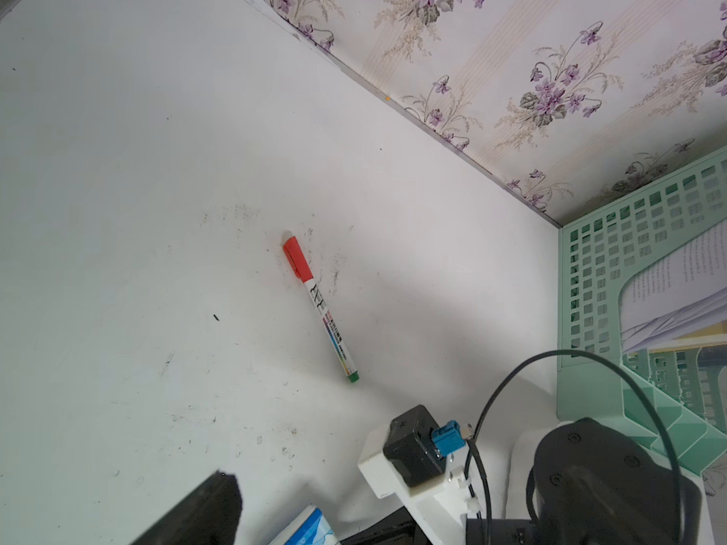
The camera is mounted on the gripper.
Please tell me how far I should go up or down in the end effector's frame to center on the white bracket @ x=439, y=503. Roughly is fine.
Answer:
In gripper coordinates, the vertical delta from the gripper's pointing axis to the white bracket @ x=439, y=503 is 10 cm down.
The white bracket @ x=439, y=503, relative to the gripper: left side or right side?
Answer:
Aligning the TCP with the white bracket @ x=439, y=503 requires a shift to the right.
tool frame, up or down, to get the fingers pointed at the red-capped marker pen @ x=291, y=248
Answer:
In the tool frame, pointing straight at the red-capped marker pen @ x=291, y=248 requires the gripper to move down.
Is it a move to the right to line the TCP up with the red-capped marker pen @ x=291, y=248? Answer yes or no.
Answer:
no
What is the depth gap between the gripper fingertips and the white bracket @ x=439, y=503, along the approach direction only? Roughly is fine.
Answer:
The along-axis distance from the fingertips to the white bracket @ x=439, y=503 works out to 6 cm.
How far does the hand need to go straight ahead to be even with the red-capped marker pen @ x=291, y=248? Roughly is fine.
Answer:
Depth-wise, along the approach, the red-capped marker pen @ x=291, y=248 lies in front of the fingers by 24 cm.
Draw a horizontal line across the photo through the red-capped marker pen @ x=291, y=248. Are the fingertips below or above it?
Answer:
The fingertips appear below the red-capped marker pen @ x=291, y=248 in the photo.
